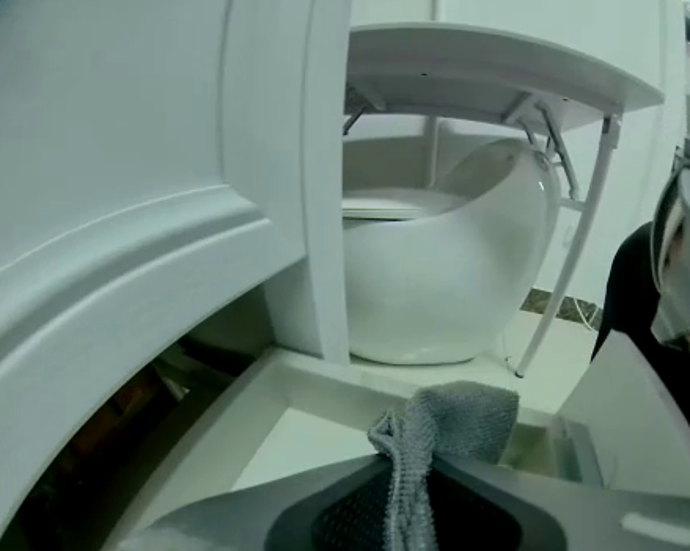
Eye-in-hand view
> how far away is the grey cloth located at (448, 415) from the camera in this shot
~98 millimeters
> distance camera the point at (288, 239)
~143 millimeters
> Give the depth of the point at (285, 427) relative to the camera.
~179 millimeters
> what is distance of the point at (598, 405) to the camera
~71 millimeters
